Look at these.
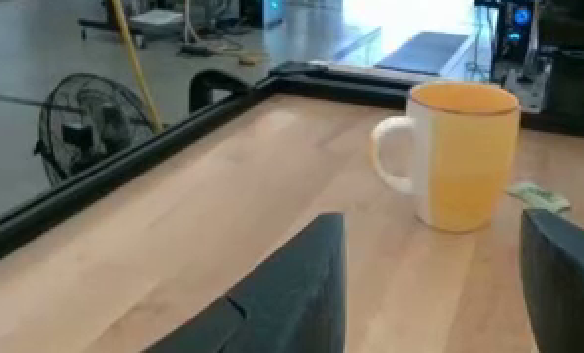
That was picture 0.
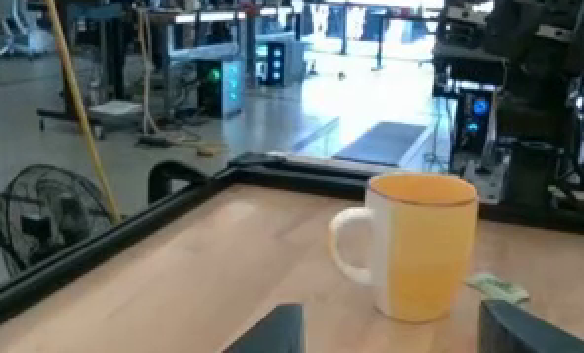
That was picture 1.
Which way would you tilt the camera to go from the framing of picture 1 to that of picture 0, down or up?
down
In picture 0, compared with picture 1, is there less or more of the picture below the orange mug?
more
